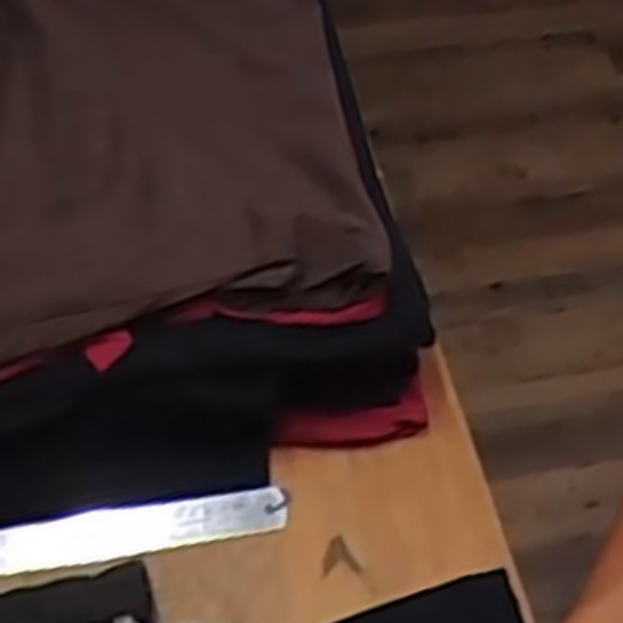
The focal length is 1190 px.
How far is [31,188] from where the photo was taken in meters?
0.833

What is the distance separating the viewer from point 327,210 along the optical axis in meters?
0.802

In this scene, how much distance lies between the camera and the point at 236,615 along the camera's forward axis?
0.750 metres

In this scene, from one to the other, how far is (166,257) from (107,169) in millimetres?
128

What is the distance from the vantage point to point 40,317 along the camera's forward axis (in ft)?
2.370

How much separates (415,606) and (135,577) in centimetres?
17.4

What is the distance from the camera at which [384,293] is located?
0.770 meters

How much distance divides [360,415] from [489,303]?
105.0 cm

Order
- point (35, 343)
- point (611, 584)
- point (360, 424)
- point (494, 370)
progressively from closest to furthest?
1. point (611, 584)
2. point (35, 343)
3. point (360, 424)
4. point (494, 370)

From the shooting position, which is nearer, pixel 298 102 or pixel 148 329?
pixel 148 329

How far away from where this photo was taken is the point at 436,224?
193.4 centimetres

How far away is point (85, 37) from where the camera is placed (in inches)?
37.05

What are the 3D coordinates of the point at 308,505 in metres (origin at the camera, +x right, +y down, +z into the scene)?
(-0.001, 0.127, 0.801)

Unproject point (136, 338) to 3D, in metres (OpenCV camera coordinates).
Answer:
(-0.107, 0.015, 0.741)

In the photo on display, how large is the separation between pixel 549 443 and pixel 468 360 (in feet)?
0.562

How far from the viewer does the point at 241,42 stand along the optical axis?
3.219 feet

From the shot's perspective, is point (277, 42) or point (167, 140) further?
point (277, 42)

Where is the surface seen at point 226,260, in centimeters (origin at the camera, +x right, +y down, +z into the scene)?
(-5.3, -3.2, 74.7)

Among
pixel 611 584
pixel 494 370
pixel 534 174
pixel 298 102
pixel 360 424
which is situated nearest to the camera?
pixel 611 584

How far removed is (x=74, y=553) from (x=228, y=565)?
0.322ft

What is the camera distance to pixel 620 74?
2.236 m

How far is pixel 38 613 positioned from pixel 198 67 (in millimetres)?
440

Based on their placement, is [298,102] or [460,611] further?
[298,102]
